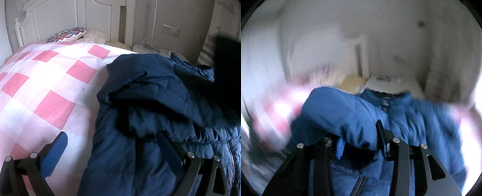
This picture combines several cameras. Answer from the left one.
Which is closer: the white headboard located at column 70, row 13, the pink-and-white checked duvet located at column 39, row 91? The pink-and-white checked duvet
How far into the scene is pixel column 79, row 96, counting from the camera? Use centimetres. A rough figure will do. 19 cm
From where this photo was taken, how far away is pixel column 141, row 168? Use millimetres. 111 mm
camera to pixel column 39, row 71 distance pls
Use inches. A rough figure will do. 7 in
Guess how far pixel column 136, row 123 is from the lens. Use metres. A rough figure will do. 0.13 m
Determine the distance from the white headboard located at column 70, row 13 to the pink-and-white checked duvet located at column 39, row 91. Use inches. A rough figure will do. 40 in
